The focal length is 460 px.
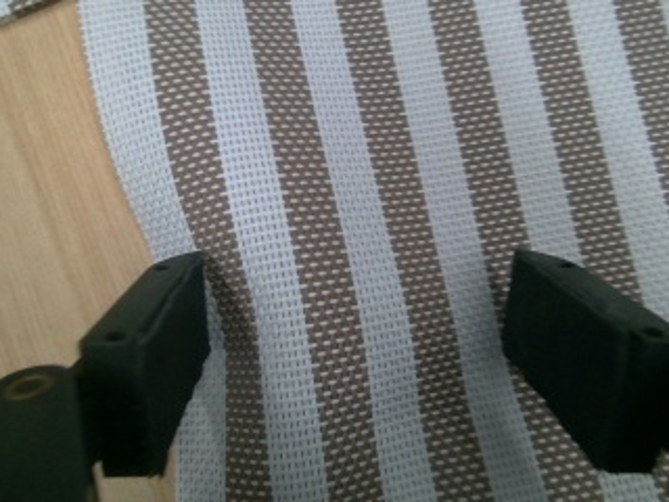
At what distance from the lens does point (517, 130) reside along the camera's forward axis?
0.378 ft

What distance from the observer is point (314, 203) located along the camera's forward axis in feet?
0.359

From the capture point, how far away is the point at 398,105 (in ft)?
0.375

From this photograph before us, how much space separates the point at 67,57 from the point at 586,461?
0.151 metres

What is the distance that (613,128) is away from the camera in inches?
4.58

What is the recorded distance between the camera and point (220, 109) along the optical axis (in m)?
0.110

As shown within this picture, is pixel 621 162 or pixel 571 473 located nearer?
pixel 571 473

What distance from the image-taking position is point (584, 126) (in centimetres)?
11.6

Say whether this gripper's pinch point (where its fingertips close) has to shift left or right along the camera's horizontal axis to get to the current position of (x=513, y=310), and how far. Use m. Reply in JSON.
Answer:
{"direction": "right", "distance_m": 0.031}

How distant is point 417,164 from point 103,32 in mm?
85

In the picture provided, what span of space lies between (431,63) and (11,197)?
109 millimetres

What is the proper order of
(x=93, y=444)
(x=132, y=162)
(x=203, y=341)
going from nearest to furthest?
(x=93, y=444) → (x=203, y=341) → (x=132, y=162)

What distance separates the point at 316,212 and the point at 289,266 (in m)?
0.017

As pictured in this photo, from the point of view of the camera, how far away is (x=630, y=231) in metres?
0.114

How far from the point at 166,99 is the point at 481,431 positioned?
11.0 cm

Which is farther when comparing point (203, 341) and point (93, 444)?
point (203, 341)

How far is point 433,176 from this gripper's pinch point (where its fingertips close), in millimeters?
32

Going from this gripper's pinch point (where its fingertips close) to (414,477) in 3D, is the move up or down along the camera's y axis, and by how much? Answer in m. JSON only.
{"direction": "down", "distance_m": 0.046}

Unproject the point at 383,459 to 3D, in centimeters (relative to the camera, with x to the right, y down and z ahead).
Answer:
(1.1, 4.8, 10.4)

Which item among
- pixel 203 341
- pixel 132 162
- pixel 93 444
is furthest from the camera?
pixel 132 162

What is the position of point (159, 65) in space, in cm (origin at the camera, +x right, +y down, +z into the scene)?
(-4.3, -4.6, 11.1)

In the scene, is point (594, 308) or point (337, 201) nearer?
point (594, 308)

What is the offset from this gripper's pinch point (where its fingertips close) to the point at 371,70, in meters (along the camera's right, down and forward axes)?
(0.005, -0.052, 0.002)

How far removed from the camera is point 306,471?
102 millimetres

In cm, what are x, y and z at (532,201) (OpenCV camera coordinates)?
(4.8, -1.2, 11.3)

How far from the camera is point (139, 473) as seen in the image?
6.4cm

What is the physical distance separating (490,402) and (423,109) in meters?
0.073
